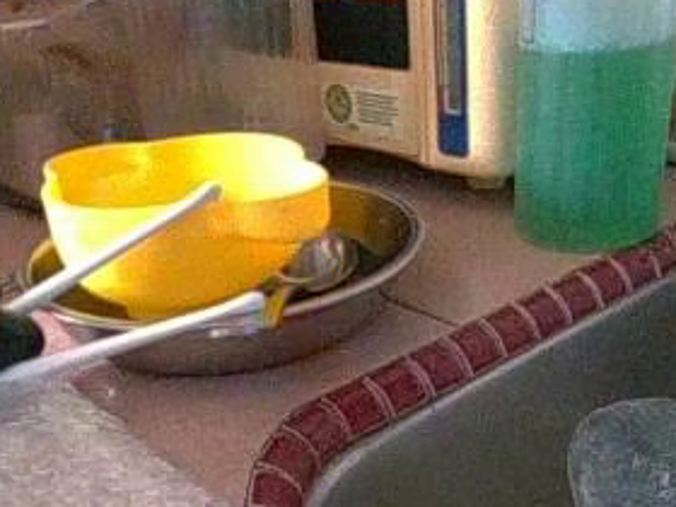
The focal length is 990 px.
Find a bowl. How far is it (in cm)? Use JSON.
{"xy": [105, 189], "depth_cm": 44.2}
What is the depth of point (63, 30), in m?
0.498
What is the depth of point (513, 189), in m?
0.473
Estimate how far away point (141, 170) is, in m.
0.443
